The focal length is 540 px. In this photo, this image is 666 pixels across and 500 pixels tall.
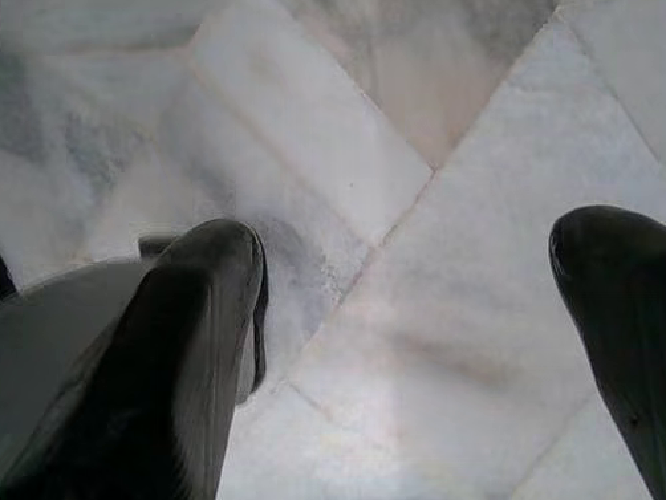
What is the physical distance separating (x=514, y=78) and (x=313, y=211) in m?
0.272

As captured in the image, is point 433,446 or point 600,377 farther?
point 433,446

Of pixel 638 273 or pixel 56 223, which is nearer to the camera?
pixel 638 273

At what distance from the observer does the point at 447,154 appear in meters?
0.607

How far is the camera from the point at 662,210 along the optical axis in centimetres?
63.5

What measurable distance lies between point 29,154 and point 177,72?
7.39 inches

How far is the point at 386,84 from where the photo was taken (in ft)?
1.950

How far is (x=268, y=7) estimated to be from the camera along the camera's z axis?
1.893ft

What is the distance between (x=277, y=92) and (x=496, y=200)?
0.912 ft

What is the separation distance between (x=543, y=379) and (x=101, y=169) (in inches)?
22.40

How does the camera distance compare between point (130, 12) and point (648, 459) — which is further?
point (130, 12)

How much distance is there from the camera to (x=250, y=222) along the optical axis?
1.973 ft

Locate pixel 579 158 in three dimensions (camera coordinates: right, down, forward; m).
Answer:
(0.284, -0.106, 0.619)

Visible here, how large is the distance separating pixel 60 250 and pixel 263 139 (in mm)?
260

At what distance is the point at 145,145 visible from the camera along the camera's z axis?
586 millimetres

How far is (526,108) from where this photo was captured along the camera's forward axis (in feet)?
1.994

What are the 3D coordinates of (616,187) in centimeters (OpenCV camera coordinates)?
(33.0, -7.3, 62.7)

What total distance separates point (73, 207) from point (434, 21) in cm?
45.4

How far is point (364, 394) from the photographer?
0.633 metres

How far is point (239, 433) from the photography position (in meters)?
0.627

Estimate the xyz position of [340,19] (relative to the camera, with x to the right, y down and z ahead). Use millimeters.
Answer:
(8, -256, 584)
